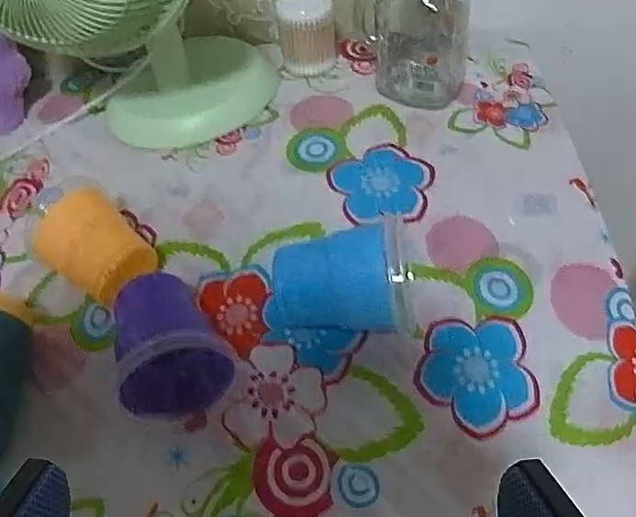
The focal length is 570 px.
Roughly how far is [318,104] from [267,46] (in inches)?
5.01

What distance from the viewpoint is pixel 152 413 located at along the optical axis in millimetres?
334

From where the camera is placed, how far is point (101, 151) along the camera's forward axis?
1.664ft

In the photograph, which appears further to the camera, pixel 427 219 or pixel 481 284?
pixel 427 219

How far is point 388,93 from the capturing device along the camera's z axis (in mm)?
507

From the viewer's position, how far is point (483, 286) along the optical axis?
1.251 ft

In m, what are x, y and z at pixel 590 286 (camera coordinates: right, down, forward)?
(0.197, 0.017, 0.374)

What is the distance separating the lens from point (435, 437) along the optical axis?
1.041ft

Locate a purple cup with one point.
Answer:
(170,358)

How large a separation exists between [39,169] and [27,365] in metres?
0.237

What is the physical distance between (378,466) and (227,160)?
289 mm

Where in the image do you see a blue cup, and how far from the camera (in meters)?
(338, 280), 0.327 meters

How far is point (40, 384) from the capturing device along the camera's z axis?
0.357 m

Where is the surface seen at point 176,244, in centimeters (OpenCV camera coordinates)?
(-10.8, -1.1, 42.4)

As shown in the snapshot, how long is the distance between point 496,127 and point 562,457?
298mm

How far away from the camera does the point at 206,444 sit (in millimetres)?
324

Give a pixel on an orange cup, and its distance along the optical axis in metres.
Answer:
[94,245], 0.360 metres

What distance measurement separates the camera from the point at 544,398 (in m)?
0.326

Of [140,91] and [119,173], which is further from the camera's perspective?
[140,91]

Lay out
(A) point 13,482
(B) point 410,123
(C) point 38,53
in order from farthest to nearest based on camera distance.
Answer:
1. (C) point 38,53
2. (B) point 410,123
3. (A) point 13,482
